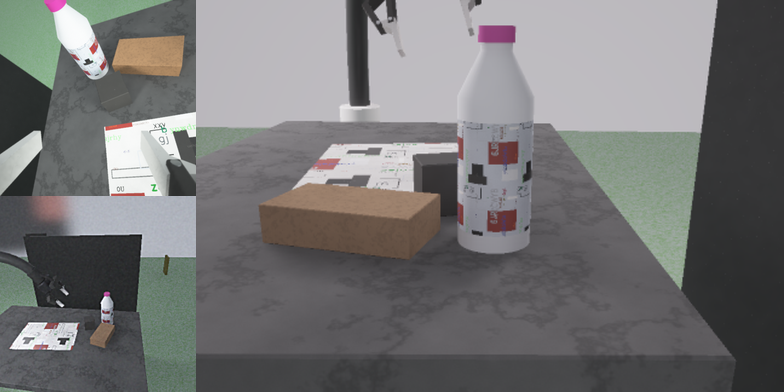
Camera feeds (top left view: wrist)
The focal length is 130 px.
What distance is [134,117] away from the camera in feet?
0.881

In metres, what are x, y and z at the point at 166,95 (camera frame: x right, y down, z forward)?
(0.138, -0.005, 0.262)

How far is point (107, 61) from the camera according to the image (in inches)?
13.84

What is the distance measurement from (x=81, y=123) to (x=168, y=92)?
0.645 feet

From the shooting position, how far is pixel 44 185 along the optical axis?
0.280 meters

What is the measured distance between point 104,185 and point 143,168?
0.076m

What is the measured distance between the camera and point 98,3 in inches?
65.42

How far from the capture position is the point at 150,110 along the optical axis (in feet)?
0.860

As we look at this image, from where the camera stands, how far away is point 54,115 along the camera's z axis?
344mm

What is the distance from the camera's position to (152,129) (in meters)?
0.247

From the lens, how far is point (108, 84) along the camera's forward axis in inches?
10.13

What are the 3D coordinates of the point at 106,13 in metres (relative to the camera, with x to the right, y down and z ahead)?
(0.103, -0.961, 1.529)

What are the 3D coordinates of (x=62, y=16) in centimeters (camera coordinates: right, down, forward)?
(-5.5, -12.7, 21.3)

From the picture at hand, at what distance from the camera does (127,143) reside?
0.253 m
